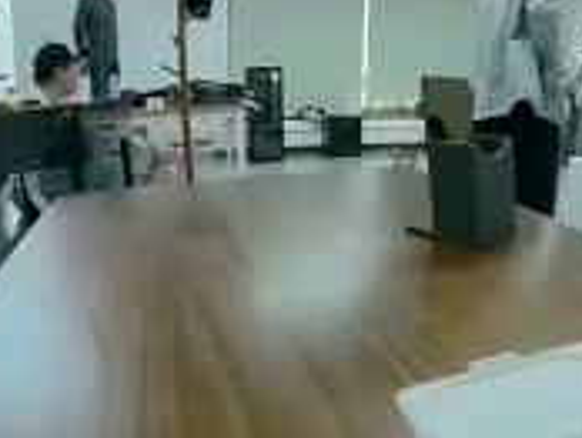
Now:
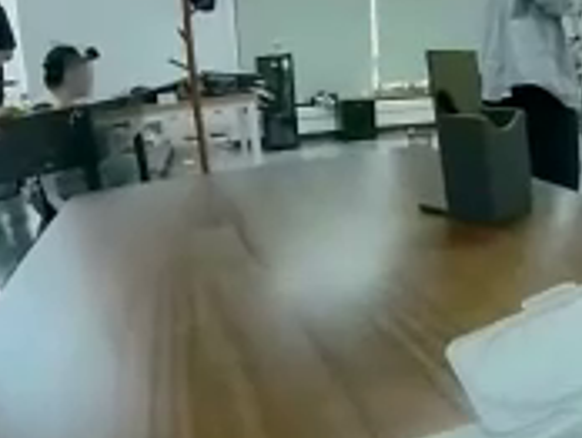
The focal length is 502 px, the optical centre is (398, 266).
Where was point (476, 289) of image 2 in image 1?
[459, 309]
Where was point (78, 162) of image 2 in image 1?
[64, 161]
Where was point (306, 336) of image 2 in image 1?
[292, 347]
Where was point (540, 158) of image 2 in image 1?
[525, 186]
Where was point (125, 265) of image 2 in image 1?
[112, 270]
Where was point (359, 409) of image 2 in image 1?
[343, 421]
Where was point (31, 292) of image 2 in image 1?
[17, 292]
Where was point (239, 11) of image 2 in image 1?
[232, 21]
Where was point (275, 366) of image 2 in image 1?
[262, 377]
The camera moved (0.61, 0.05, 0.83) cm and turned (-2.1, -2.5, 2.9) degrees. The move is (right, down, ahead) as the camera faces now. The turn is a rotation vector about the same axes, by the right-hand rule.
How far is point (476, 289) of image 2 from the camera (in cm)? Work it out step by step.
Same point in image 1: (459, 309)
Lens distortion: small
Without the rotation = (459, 309) rotated by (2.1, 2.5, -2.9) degrees = (483, 287)
Disparity in x = 483 - 476 = 7 px, too small to triangulate
Depth ~ 33.9 cm
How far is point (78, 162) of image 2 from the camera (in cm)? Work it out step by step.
Same point in image 1: (64, 161)
Lens distortion: too large to triangulate
Depth ~ 109.6 cm
